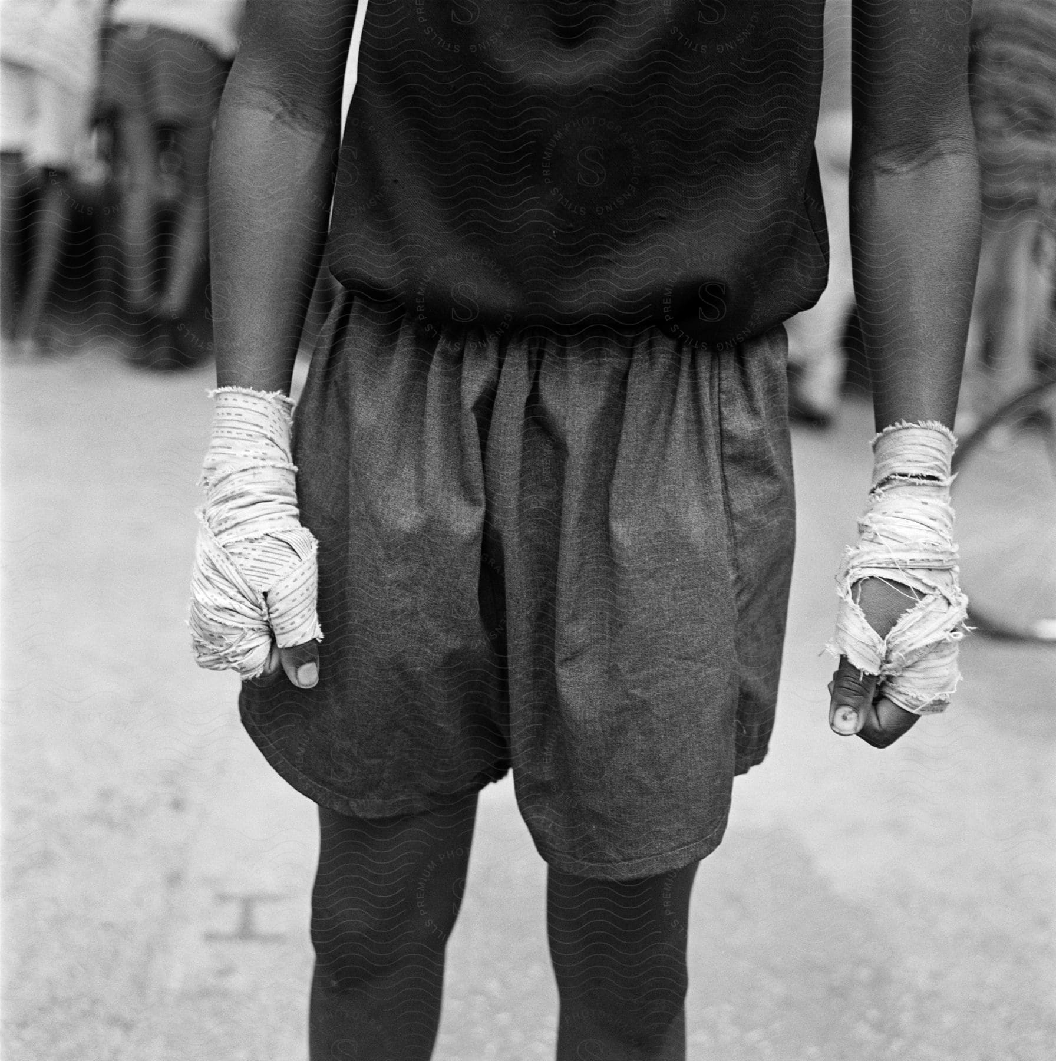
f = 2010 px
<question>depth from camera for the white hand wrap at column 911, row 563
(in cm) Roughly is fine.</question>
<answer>The camera is 119 cm from the white hand wrap at column 911, row 563.</answer>
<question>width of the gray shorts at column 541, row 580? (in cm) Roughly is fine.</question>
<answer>Approximately 33 cm.</answer>
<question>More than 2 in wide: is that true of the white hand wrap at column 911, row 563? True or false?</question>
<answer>true</answer>
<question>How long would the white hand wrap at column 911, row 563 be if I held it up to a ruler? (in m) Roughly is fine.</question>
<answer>Roughly 0.17 m at its longest.</answer>
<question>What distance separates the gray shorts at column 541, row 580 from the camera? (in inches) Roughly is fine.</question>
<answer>Maybe 47 in.</answer>
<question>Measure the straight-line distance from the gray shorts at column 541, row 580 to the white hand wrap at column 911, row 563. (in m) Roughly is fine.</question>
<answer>Estimated: 0.22 m.</answer>
